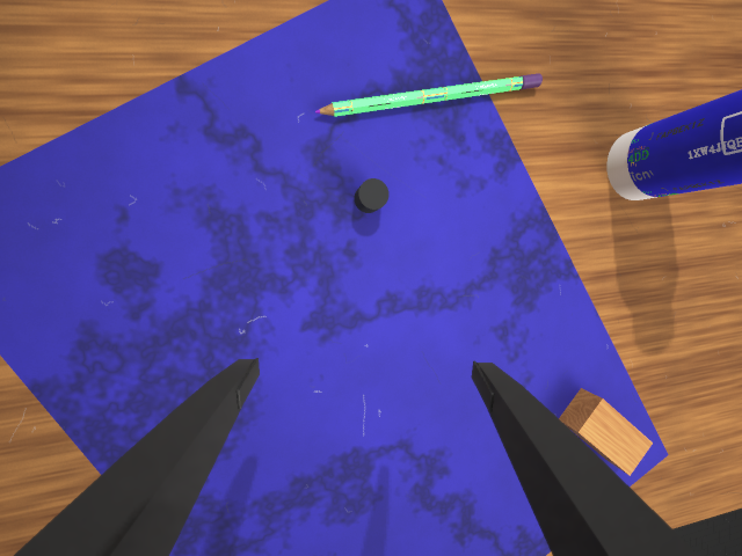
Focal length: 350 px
Input: Fingers closer to the block or pixel column 400, row 424?
Output: pixel column 400, row 424
Input: Please report the distance between the fingertips and the cap.
Output: 104 mm
Input: What two moves in the plane perpendicular to the gripper's axis would put the TCP in line with the pencil?
Output: right: 36 mm / up: 101 mm
Input: Robot, is pixel column 168, row 204 under 270 mm from your finger tips? Reply YES or NO.
Output: YES
Input: If the end effector should aim straight at pixel column 248, row 254, what in-plane move is needed?
Output: left: 65 mm / up: 16 mm
Input: find the forward offset of the pencil from the fingertips along the tool axis
Output: 122 mm
Input: Robot self-check: advance 200 mm in gripper direction; still short of pixel column 248, row 254? Reply YES or NO.
Output: NO
